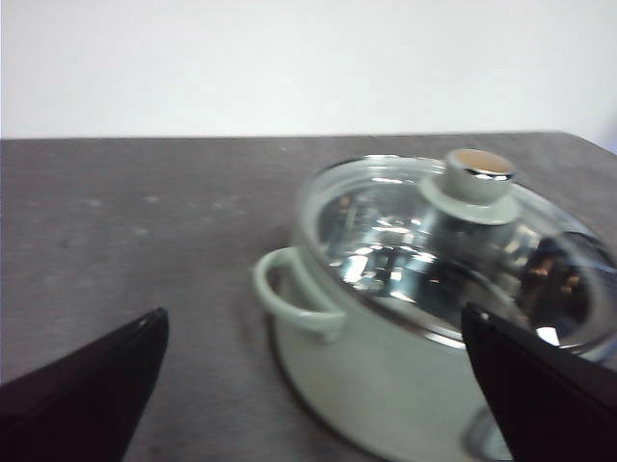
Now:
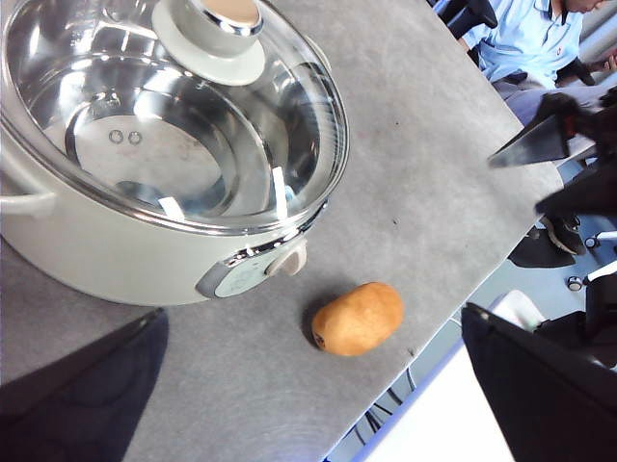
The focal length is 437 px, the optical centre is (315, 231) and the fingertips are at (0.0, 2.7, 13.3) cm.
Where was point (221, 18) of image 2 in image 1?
[478, 170]
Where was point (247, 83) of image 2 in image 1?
[501, 223]
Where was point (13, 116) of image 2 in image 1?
[320, 254]
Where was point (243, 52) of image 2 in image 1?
[498, 199]
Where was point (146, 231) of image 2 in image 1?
[420, 351]
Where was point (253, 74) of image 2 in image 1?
[506, 215]
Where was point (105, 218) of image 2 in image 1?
[385, 336]
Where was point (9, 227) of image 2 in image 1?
[297, 361]
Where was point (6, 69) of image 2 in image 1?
[318, 234]
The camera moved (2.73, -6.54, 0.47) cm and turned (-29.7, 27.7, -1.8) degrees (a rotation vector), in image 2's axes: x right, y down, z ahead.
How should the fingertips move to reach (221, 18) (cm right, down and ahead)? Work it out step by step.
Match in image 1: (478, 170)
Lens distortion: small
With the camera's turn undone = (478, 170) rotated by (29.7, -27.7, 1.8) degrees = (272, -93)
Shift in y = -93 - 18 = -111 px
Pixels from centre = -93 - 231 = -324 px
Depth = (focal length * move down - pixels from centre * move ahead) / shift = (437 * (-6.54) - (-324) * 0.47) / (-111) = (-2857.98 - (-152.28)) / (-111) = -2705.7 / (-111) = 24.4 cm
Right of the camera = (x - centre x) * depth / focal length = (221 - 315) * 24.4 / 437 = -5.2 cm
Down from the camera = (y - centre y) * depth / focal length = (18 - 231) * 24.4 / 437 = -11.9 cm
Offset = (right, down, depth) - fingertips = (-5.2, -11.9, 24.4) - (0.0, 2.7, 13.3) = (-5.2, -14.6, 11.1) cm
Is that point where the fingertips would close? no
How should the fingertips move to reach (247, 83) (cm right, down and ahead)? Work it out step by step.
Match in image 1: (501, 223)
Lens distortion: small
With the camera's turn undone = (501, 223) rotated by (29.7, -27.7, 1.8) degrees = (289, -18)
Shift in y = -18 - 83 = -101 px
Pixels from centre = -18 - 231 = -249 px
Depth = (focal length * move down - pixels from centre * move ahead) / shift = (437 * (-6.54) - (-249) * 0.47) / (-101) = (-2857.98 - (-117.03)) / (-101) = -2740.95 / (-101) = 27.1 cm
Right of the camera = (x - centre x) * depth / focal length = (247 - 315) * 27.1 / 437 = -4.2 cm
Down from the camera = (y - centre y) * depth / focal length = (83 - 231) * 27.1 / 437 = -9.2 cm
Offset = (right, down, depth) - fingertips = (-4.2, -9.2, 27.1) - (0.0, 2.7, 13.3) = (-4.2, -11.9, 13.8) cm
Is that point where the fingertips would close? no
